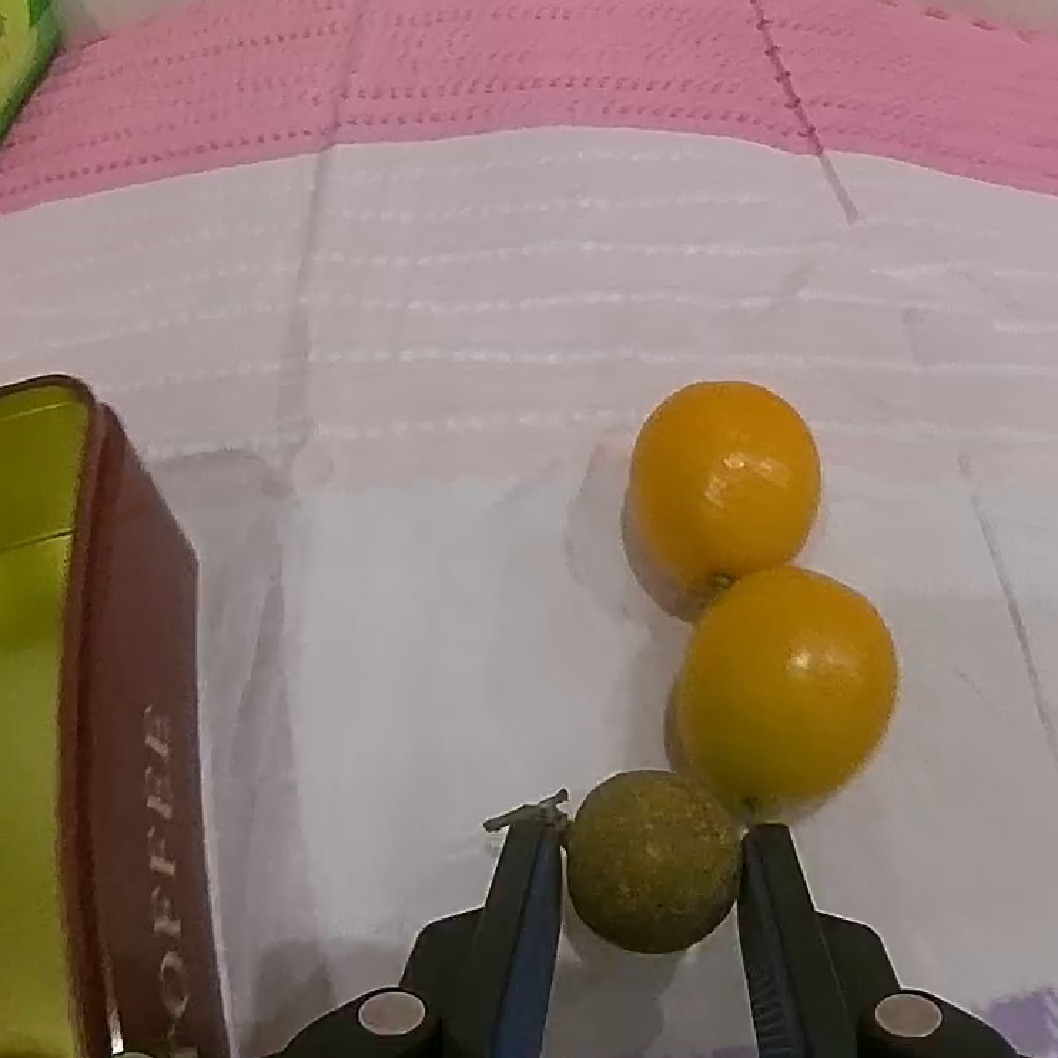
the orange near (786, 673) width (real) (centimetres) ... 3.4
